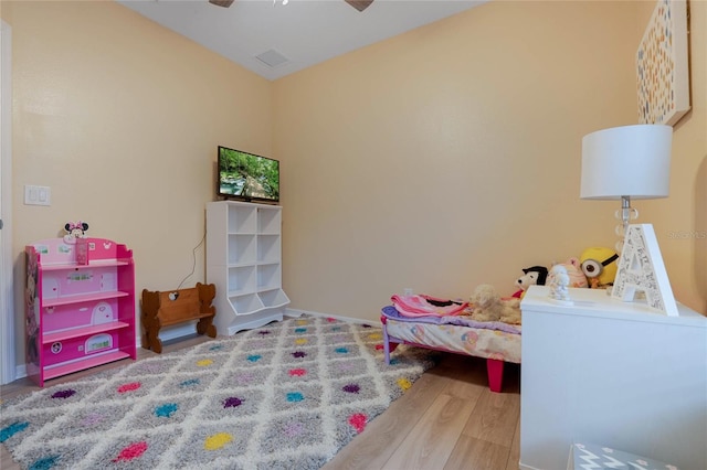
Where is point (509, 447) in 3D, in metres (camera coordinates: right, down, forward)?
(0.65, 0.88, 1.33)

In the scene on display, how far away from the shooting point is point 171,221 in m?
2.77

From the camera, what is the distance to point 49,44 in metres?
2.09

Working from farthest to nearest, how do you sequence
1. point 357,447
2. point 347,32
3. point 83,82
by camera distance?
point 347,32
point 83,82
point 357,447

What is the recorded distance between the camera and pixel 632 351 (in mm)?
1025

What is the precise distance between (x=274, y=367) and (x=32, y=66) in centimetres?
245

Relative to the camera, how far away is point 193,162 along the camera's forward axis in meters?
2.93

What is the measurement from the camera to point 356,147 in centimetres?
311

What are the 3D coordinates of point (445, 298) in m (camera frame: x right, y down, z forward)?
(0.76, 0.52, 2.65)

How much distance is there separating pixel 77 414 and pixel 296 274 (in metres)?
2.12

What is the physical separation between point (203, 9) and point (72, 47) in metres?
0.95

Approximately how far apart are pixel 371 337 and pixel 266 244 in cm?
152

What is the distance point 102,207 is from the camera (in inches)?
92.5

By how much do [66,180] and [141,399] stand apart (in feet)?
5.15

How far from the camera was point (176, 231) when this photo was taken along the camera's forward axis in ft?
9.19

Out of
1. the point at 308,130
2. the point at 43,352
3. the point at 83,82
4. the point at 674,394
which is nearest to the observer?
the point at 674,394

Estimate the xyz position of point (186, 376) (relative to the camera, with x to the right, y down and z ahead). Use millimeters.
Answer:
(-1023, 867, 1966)

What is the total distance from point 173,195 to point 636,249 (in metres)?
3.07

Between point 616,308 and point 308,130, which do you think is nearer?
point 616,308

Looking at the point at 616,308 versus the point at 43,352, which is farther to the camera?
the point at 43,352

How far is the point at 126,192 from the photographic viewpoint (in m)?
2.49

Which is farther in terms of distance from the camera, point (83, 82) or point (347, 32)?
point (347, 32)

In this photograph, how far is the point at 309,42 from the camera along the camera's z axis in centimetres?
296
